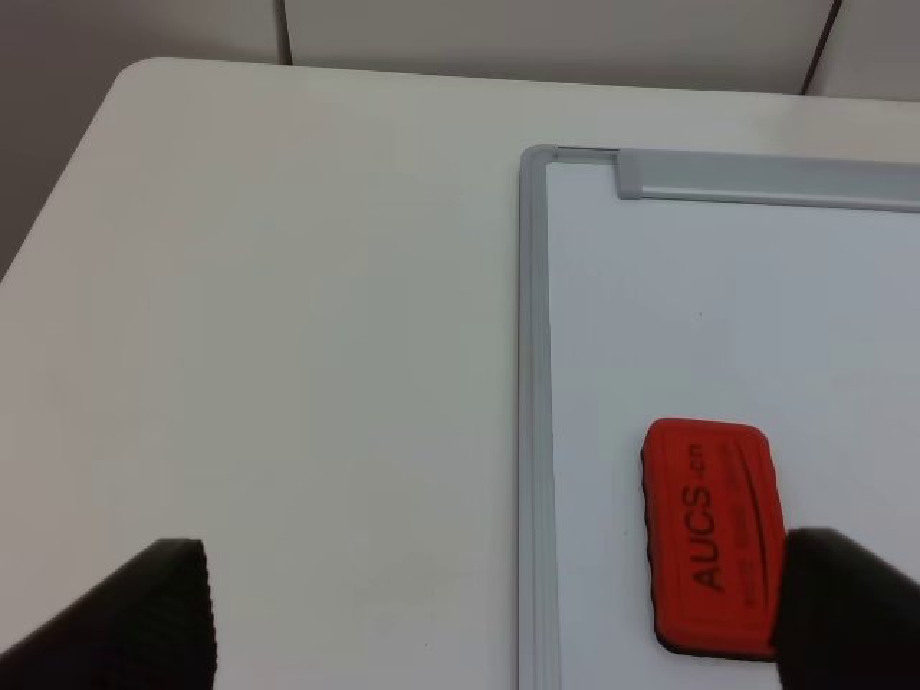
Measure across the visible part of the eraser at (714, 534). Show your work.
Real span ≈ 11.0 cm
Edge pixels: (709, 422), (721, 657)
Span in the image = √((721 − 709)² + (657 − 422)²) = 235 px
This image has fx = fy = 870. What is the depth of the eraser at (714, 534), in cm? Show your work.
Depth = focal length × real span ÷ span in the image = 870 × 11.0 ÷ 235 = 40.7 cm
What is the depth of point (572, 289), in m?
0.51
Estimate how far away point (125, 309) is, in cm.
48.9
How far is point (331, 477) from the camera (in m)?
0.42
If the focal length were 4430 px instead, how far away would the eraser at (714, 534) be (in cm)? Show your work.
Depth = focal length × real span ÷ span in the image = 4430 × 11.0 ÷ 235 = 207.4 cm
